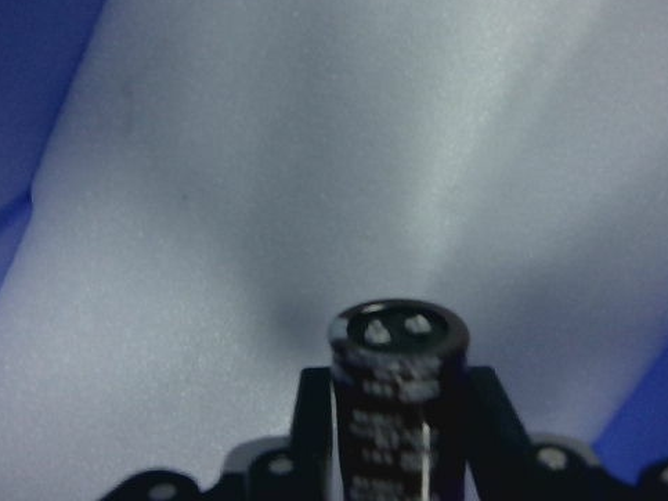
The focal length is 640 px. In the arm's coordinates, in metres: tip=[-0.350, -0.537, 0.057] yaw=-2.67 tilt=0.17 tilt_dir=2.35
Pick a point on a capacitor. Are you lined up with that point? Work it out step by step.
Capacitor: pixel (399, 349)
Where the gripper would land: (397, 405)
Error right in the picture ≈ -0.002 m
Error up in the picture ≈ 0.027 m
Picture right, in the arm's axes = (cos(yaw), sin(yaw)) = (cos(-2.67), sin(-2.67)) = (-0.891, -0.454)
Picture up, in the arm's axes = (-sin(yaw), cos(yaw)) = (0.454, -0.891)
Move = error right × picture right + error up × picture up = -0.002 × (-0.891, -0.454) + 0.027 × (0.454, -0.891) = (0.014, -0.023) m
New position = tip + move = (-0.350, -0.537) + (0.014, -0.023) = (-0.336, -0.560) m
Length of the move = √(0.014² + (-0.023)²) = 0.027 m
Lined up (within 0.02 m)? 0.027 ≥ 0.02, so no
